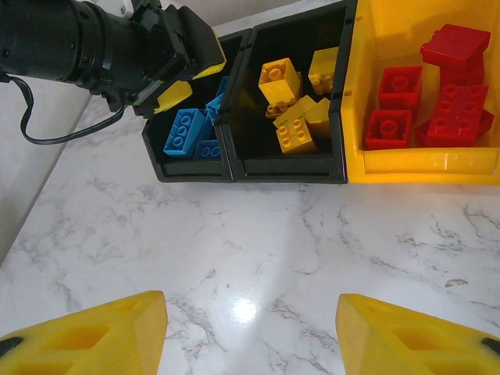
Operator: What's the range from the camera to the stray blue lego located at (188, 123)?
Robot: 39 cm.
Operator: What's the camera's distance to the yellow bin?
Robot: 31 cm.
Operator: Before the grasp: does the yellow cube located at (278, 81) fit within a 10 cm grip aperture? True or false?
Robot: True.
